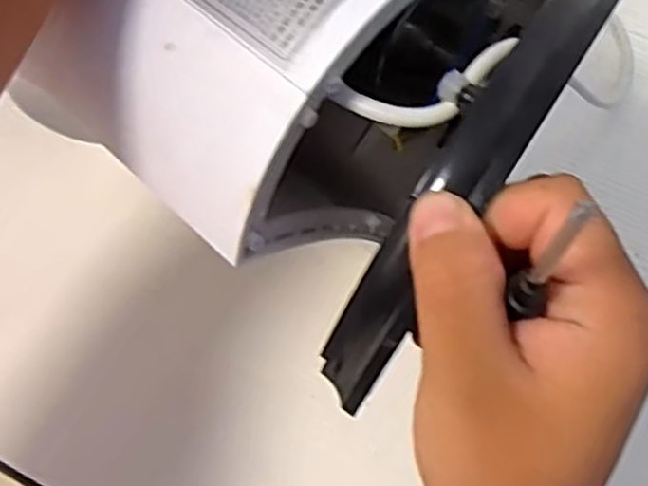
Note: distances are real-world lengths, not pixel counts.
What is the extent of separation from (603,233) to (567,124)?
12.08 inches

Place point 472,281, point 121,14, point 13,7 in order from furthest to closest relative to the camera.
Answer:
1. point 121,14
2. point 13,7
3. point 472,281

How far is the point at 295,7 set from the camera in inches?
8.92

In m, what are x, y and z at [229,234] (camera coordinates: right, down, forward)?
(-0.030, -0.003, 0.247)

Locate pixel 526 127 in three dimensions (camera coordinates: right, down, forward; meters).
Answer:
(0.053, -0.030, 0.184)

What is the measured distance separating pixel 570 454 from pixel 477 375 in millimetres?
30

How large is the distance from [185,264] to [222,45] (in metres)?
0.17

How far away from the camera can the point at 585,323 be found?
0.17 metres

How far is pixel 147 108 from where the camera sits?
0.855 feet

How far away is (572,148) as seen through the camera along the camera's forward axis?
442 mm

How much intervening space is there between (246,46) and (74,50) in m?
0.08

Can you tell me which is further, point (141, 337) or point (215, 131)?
point (141, 337)

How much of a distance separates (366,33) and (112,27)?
9.7cm

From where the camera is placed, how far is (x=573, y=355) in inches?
6.57

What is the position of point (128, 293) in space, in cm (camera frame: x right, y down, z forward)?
(-9.6, 2.5, 38.6)

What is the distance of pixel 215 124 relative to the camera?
0.24 m

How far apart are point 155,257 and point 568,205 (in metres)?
0.26

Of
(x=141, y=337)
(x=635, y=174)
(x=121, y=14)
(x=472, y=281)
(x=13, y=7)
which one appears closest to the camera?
(x=472, y=281)

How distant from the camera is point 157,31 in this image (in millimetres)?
252

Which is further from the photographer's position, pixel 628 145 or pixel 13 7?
pixel 628 145

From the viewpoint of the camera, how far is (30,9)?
24.5cm

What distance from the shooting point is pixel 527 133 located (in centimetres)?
18.5

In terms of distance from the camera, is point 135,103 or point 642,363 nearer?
point 642,363
